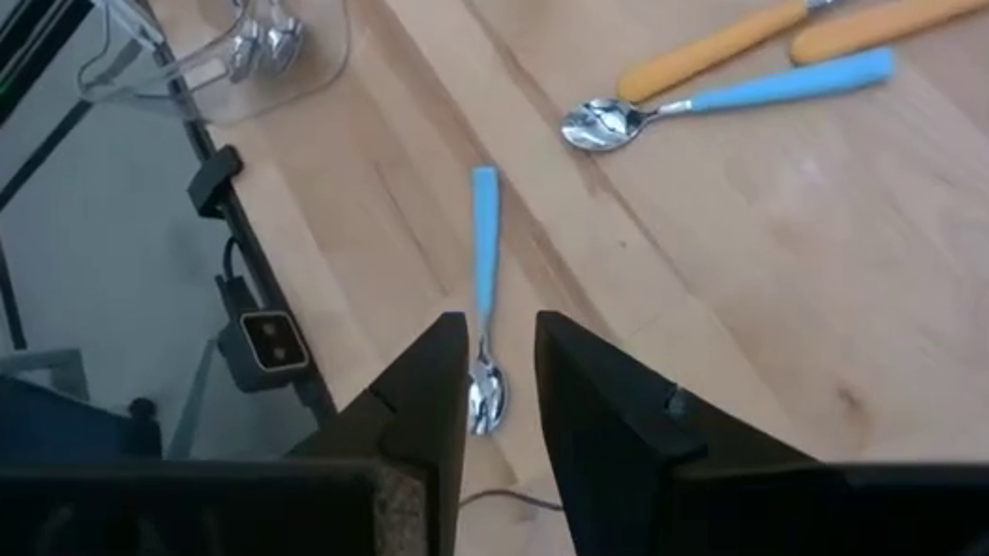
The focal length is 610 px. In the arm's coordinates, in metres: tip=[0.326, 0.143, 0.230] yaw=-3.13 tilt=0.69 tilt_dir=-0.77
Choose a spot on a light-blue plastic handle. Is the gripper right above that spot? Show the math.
Light-blue plastic handle: pixel (839, 76)
Where the gripper would land: (694, 310)
Error right in the image ~ 0.070 m
Error up in the image ~ 0.112 m
Image right, in the arm's axes = (cos(yaw), sin(yaw)) = (cos(-3.13), sin(-3.13)) = (-1.000, -0.012)
Image up, in the arm's axes = (-sin(yaw), cos(yaw)) = (0.012, -1.000)
Move = error right * image right + error up * image up = 0.070 * (-1.000, -0.012) + 0.112 * (0.012, -1.000) = (-0.069, -0.113) m
New position = tip + move = (0.326, 0.143) + (-0.069, -0.113) = (0.257, 0.030) m
Distance to move = sqrt((-0.069)**2 + (-0.113)**2) = 0.132 m
Lined up (within 0.02 m)? 0.132 >= 0.02, so no
